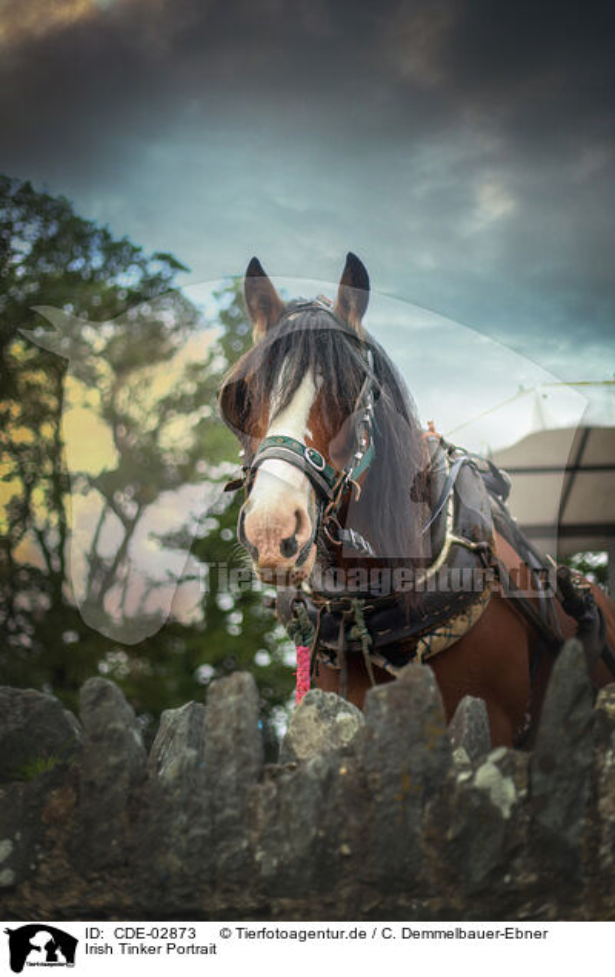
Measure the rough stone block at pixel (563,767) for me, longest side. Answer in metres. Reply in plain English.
Approximately 0.38 meters.

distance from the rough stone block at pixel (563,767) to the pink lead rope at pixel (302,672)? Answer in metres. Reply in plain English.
My estimate is 0.91 meters.

